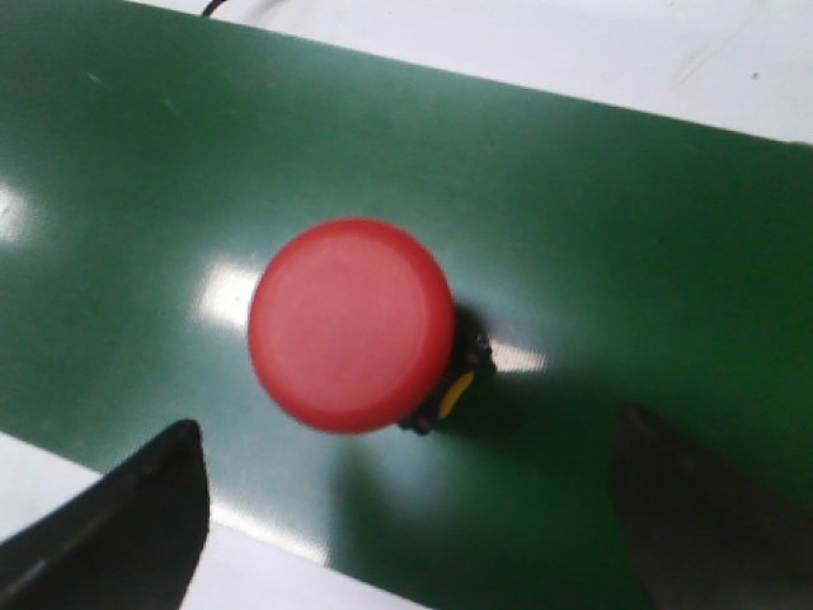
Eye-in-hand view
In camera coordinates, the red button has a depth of 4.0 inches.
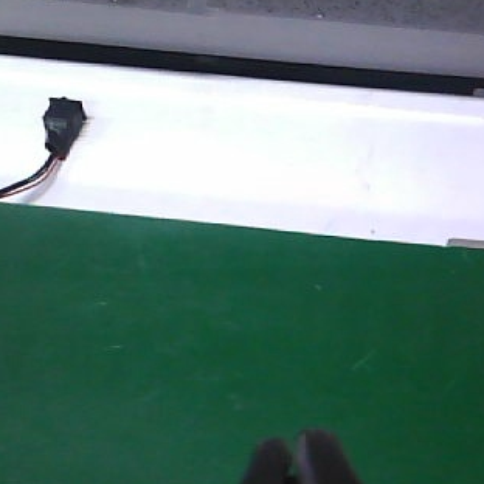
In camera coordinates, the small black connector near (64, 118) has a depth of 18.5 inches.
